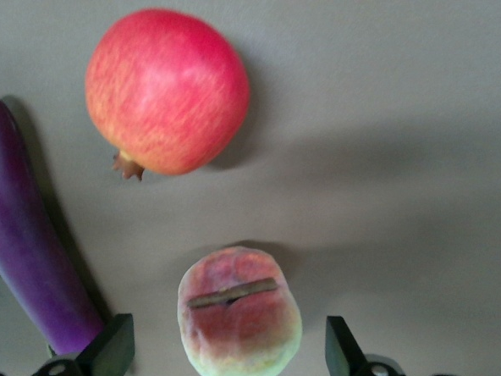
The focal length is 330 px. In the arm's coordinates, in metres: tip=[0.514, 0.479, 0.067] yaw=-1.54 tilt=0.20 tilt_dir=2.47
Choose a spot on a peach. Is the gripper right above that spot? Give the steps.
Peach: at (239, 317)
Spot straight below the gripper: (234, 316)
Error right in the picture ~ 0.002 m
Error up in the picture ~ -0.001 m
Picture right, in the arm's axes = (cos(yaw), sin(yaw)) = (cos(-1.54), sin(-1.54)) = (0.031, -1.000)
Picture up, in the arm's axes = (-sin(yaw), cos(yaw)) = (1.000, 0.031)
Move = error right * picture right + error up * picture up = 0.002 * (0.031, -1.000) + (-0.001) * (1.000, 0.031) = (-0.001, -0.002) m
Goal = tip + move = (0.514, 0.479) + (-0.001, -0.002) = (0.513, 0.477) m
Length of the move = sqrt((-0.001)**2 + (-0.002)**2) = 0.002 m
Lined up (within 0.02 m)? 0.002 < 0.02, so yes
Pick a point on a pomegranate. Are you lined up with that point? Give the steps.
Pomegranate: at (168, 92)
Spot straight below the gripper: (234, 316)
Error right in the picture ~ -0.024 m
Error up in the picture ~ 0.111 m
Picture right, in the arm's axes = (cos(yaw), sin(yaw)) = (cos(-1.54), sin(-1.54)) = (0.031, -1.000)
Picture up, in the arm's axes = (-sin(yaw), cos(yaw)) = (1.000, 0.031)
Move = error right * picture right + error up * picture up = -0.024 * (0.031, -1.000) + 0.111 * (1.000, 0.031) = (0.110, 0.027) m
Goal = tip + move = (0.514, 0.479) + (0.110, 0.027) = (0.624, 0.506) m
Length of the move = sqrt(0.110**2 + 0.027**2) = 0.113 m
Lined up (within 0.02 m)? 0.113 >= 0.02, so no
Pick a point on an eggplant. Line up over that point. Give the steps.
Eggplant: at (28, 246)
Spot straight below the gripper: (234, 316)
Error right in the picture ~ -0.138 m
Error up in the picture ~ 0.022 m
Picture right, in the arm's axes = (cos(yaw), sin(yaw)) = (cos(-1.54), sin(-1.54)) = (0.031, -1.000)
Picture up, in the arm's axes = (-sin(yaw), cos(yaw)) = (1.000, 0.031)
Move = error right * picture right + error up * picture up = -0.138 * (0.031, -1.000) + 0.022 * (1.000, 0.031) = (0.018, 0.139) m
Goal = tip + move = (0.514, 0.479) + (0.018, 0.139) = (0.532, 0.618) m
Length of the move = sqrt(0.018**2 + 0.139**2) = 0.140 m
Lined up to begin with (within 0.02 m)? 0.140 >= 0.02, so no
